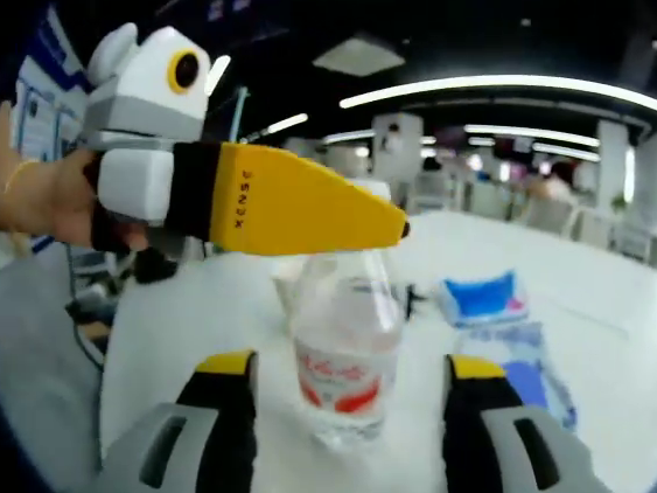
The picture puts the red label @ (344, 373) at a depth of 9.7 centimetres.
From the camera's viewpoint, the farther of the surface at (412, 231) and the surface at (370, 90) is the surface at (370, 90).
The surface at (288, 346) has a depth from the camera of 25.4 centimetres.
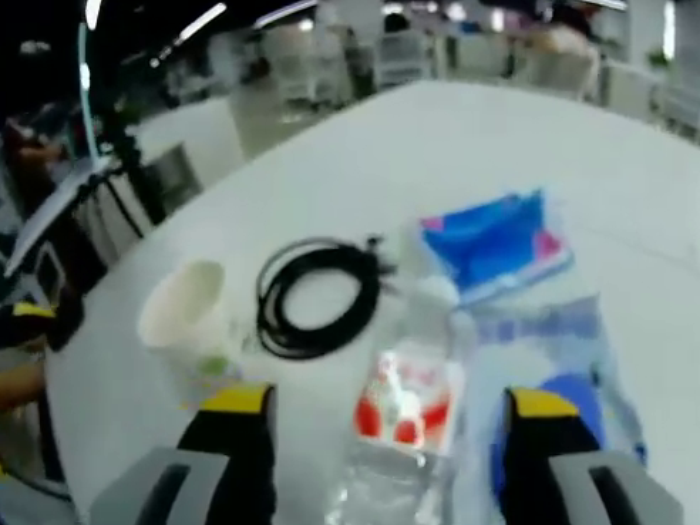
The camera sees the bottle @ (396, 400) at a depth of 12.7 centimetres.
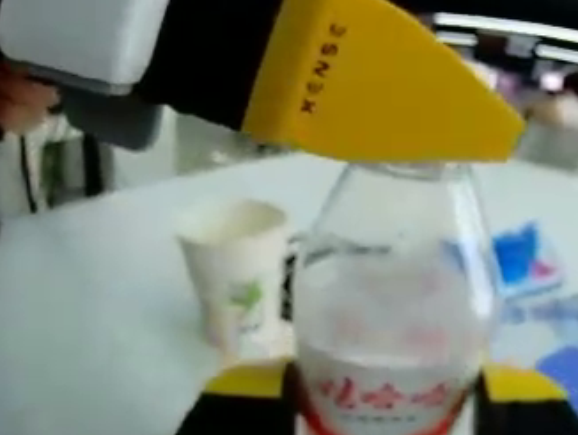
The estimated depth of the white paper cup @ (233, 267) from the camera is 20.6 centimetres.
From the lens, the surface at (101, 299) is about 27.6 centimetres away.
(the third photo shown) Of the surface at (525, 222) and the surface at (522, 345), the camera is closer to the surface at (522, 345).
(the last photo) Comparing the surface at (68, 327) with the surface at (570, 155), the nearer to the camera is the surface at (68, 327).
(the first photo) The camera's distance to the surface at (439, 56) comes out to 232.9 centimetres.
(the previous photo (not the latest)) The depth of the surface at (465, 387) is 16.2 centimetres.
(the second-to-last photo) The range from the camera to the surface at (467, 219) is 28.3 centimetres.
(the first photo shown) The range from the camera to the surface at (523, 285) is 33.7 centimetres.
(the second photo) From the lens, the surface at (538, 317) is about 17.1 centimetres away.
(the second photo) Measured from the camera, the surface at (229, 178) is 50.0 centimetres away.
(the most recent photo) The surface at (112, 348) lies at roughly 22.5 centimetres from the camera.
